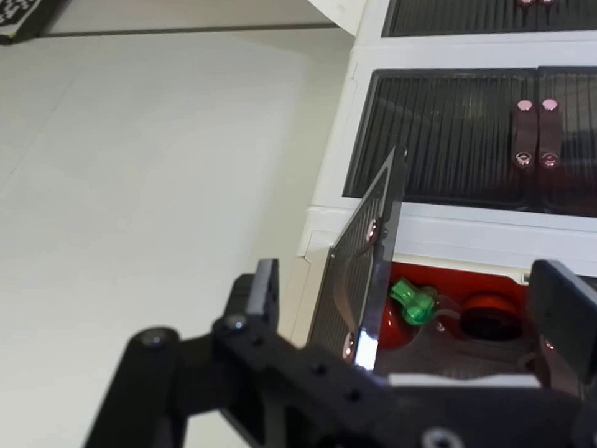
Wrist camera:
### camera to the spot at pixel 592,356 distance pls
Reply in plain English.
0.124 m, roughly.

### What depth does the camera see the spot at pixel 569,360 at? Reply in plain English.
About 0.133 m.

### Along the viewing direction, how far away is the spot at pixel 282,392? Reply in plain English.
Looks like 0.092 m.

